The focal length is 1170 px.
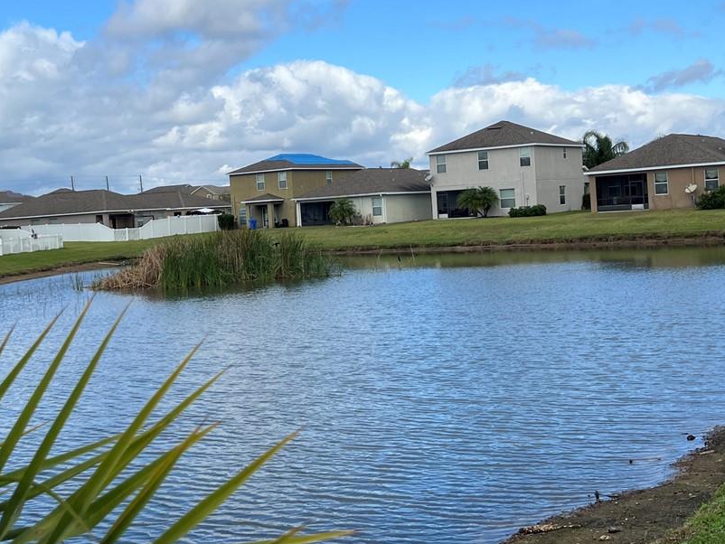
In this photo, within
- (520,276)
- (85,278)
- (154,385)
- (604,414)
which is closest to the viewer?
(604,414)

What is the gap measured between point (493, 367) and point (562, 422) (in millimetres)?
4658

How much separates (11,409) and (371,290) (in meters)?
20.0

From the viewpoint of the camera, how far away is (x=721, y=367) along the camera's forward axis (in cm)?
1895

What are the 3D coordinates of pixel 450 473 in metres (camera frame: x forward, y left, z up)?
(12.71, -0.92, -2.15)

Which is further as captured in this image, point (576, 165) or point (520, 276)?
point (576, 165)

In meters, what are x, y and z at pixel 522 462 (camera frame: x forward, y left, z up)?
(13.15, -1.73, -2.08)

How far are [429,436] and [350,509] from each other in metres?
3.30

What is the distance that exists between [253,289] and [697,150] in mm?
38402

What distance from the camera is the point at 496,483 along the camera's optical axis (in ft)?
40.5

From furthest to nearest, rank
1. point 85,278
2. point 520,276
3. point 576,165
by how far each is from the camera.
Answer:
point 576,165, point 85,278, point 520,276

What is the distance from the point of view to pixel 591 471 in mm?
12718

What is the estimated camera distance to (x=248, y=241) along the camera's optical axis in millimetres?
42910

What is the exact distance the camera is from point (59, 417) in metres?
2.13

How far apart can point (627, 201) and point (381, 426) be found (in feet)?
206

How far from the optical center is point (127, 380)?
19837 millimetres

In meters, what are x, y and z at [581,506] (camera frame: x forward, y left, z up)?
(11.35, -2.04, -2.20)

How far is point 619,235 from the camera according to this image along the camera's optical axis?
178 ft

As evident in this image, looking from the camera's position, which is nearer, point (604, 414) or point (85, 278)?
point (604, 414)

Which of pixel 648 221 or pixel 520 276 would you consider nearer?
pixel 520 276

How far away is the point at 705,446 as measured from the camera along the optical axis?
13381 millimetres

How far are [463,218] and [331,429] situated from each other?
62.4 m

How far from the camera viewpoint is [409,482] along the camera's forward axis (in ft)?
40.8
